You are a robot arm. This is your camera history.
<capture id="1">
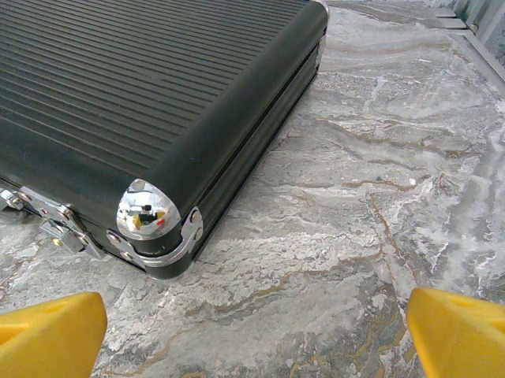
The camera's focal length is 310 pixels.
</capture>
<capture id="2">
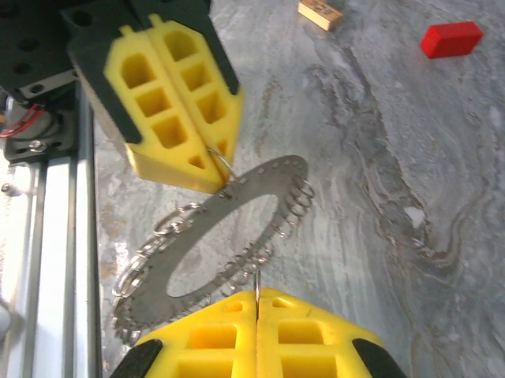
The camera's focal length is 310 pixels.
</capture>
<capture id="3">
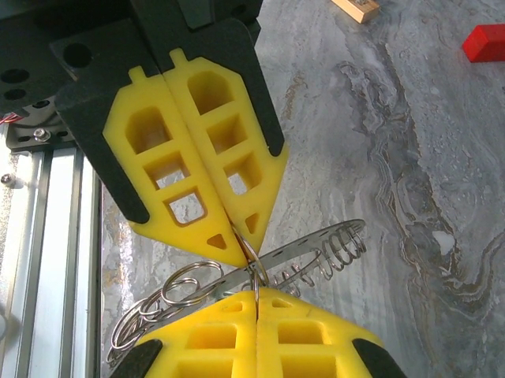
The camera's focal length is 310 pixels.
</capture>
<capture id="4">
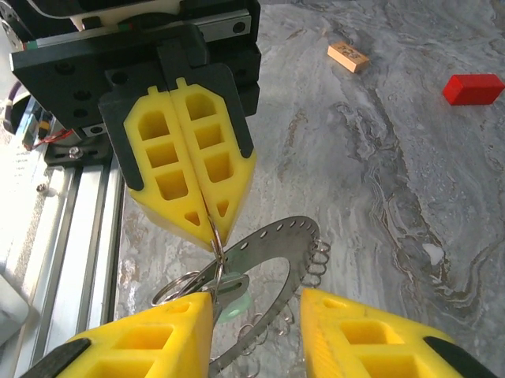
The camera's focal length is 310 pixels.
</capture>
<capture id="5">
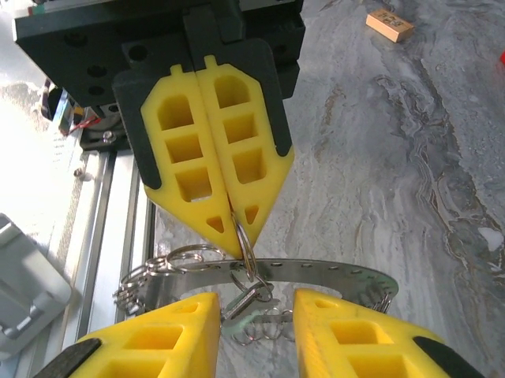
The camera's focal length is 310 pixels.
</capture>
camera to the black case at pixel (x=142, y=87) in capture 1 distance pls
Its depth is about 14.5 cm.
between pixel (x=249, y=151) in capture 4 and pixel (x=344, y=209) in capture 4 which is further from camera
Looks like pixel (x=344, y=209) in capture 4.
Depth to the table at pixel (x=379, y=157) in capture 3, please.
30.4 cm.
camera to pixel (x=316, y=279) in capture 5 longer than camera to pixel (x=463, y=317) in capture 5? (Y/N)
N
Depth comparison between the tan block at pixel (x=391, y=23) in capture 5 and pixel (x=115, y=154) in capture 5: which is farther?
The more distant is the tan block at pixel (x=391, y=23) in capture 5.
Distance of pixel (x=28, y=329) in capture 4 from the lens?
Roughly 24.2 cm.
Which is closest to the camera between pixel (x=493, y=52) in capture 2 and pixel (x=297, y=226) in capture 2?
Pixel (x=297, y=226) in capture 2.
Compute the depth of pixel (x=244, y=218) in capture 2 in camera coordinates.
I'd say 29.0 cm.
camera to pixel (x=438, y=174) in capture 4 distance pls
Depth: 34.7 cm.
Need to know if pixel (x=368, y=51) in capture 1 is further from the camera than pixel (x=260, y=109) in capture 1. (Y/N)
Y
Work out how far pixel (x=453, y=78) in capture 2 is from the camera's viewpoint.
Roughly 38.7 cm from the viewpoint.
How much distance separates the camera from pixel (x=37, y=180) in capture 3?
Looks like 28.4 cm.
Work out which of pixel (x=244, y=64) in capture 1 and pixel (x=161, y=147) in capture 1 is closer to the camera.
Closer: pixel (x=161, y=147) in capture 1
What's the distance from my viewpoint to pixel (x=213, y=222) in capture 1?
Depth: 15.1 cm.
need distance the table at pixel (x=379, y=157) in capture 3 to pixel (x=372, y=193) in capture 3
That's roughly 4.1 cm.
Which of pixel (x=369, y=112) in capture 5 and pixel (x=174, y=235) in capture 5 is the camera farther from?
The more distant is pixel (x=369, y=112) in capture 5.
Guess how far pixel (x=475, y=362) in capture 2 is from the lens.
Somewhere near 23.3 cm.
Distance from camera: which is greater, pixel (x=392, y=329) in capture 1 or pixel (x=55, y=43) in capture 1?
Pixel (x=55, y=43) in capture 1, by depth.
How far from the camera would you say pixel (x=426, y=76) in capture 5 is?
Pixel (x=426, y=76) in capture 5 sits about 37.8 cm away.
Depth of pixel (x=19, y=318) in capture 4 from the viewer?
The depth is 23.5 cm.
